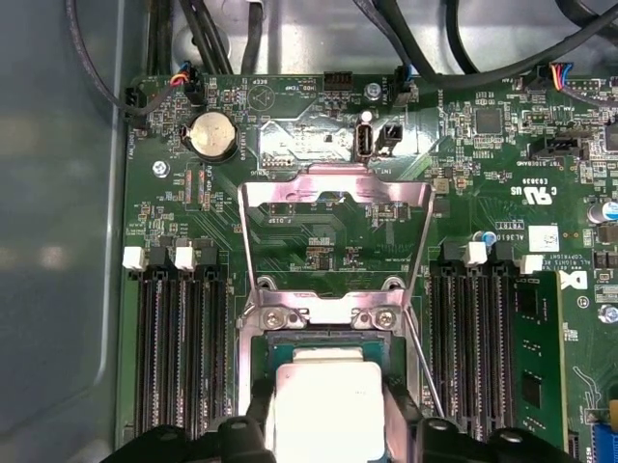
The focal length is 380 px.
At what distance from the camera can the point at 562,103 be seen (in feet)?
0.562

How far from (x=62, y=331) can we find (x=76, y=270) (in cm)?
2.2

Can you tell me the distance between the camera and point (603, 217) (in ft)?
0.524

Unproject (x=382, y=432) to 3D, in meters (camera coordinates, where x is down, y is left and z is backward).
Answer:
(0.076, -0.029, -0.147)

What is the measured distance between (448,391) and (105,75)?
7.66 inches

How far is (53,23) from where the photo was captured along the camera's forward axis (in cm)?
12.6

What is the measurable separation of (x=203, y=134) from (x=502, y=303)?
0.146 m

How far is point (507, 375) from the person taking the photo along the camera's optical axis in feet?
0.513

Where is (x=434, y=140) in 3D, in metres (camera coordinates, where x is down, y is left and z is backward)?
(-0.042, -0.057, -0.170)

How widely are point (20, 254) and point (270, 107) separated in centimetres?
11.1

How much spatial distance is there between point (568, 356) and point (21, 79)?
0.739ft

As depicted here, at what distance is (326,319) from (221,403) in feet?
0.186

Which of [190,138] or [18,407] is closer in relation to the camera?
[18,407]

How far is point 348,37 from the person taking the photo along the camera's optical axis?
0.622 feet

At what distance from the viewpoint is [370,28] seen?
7.47 inches

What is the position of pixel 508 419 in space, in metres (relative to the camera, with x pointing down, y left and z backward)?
(0.075, -0.083, -0.155)

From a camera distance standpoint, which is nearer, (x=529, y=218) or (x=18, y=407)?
(x=18, y=407)

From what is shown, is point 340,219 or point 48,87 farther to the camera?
point 340,219

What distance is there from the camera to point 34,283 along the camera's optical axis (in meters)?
0.118

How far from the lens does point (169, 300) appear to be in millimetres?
162

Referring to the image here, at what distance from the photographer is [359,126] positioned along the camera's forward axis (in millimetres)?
158
